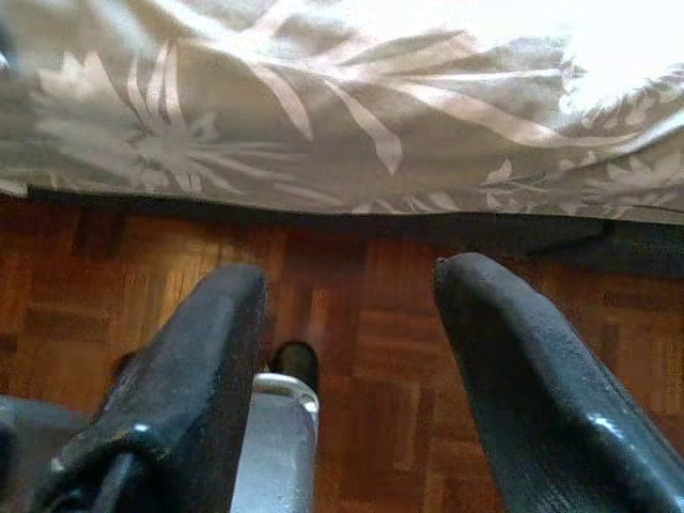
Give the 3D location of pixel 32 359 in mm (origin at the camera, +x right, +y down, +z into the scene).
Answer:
(-494, 174, 691)

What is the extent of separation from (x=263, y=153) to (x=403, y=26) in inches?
5.76

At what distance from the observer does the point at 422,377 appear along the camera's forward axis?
0.684 meters

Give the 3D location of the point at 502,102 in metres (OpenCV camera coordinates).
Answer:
(0.108, -0.098, 0.277)

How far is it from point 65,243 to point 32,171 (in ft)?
0.934

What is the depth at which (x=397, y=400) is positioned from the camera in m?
0.686

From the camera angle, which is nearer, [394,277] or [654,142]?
[654,142]

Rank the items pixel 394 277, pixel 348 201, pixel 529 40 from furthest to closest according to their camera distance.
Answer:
pixel 394 277 > pixel 348 201 > pixel 529 40

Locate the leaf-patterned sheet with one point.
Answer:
(320,96)

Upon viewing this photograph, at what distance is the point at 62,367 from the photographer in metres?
0.689

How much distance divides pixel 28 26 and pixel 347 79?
0.200 m

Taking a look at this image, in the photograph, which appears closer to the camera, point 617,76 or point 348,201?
point 617,76

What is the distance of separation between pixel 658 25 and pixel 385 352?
0.538 meters

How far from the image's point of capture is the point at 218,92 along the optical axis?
28.3cm

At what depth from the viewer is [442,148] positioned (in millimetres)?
320

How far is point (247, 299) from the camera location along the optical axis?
0.082m

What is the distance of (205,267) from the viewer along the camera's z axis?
68.8 centimetres

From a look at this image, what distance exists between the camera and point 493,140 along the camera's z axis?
30.6 centimetres
